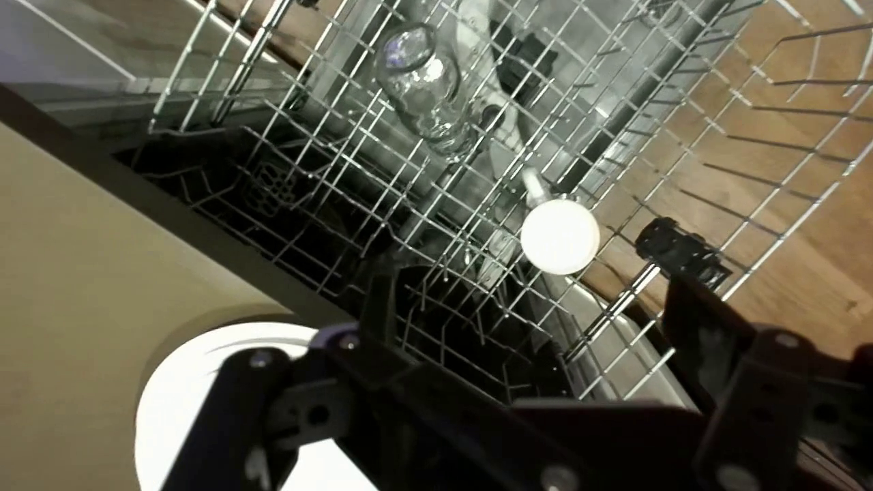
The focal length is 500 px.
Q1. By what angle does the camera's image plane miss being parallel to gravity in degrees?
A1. 71

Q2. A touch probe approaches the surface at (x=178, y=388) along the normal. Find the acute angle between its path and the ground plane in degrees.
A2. 77

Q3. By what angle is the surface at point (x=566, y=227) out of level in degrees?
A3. 12

